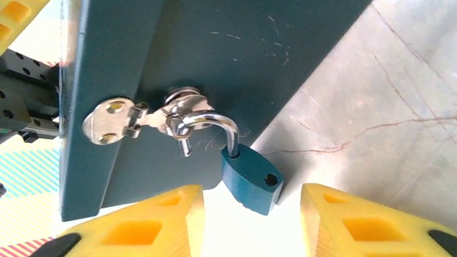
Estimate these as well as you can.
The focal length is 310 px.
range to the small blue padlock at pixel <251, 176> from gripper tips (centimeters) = 1.9
